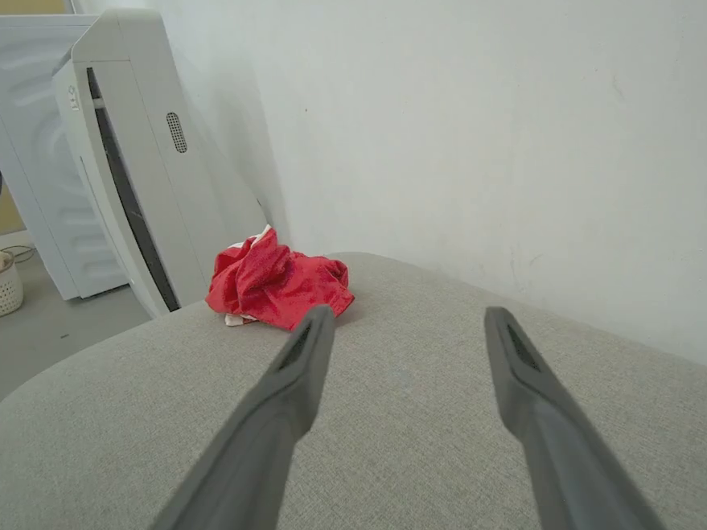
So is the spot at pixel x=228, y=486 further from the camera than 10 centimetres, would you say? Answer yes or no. no
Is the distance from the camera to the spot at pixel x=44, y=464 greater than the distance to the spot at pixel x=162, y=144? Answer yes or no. no
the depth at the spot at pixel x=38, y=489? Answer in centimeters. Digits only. 30.0
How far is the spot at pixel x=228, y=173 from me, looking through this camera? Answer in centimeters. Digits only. 114.4
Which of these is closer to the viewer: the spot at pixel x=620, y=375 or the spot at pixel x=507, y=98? spot at pixel x=620, y=375
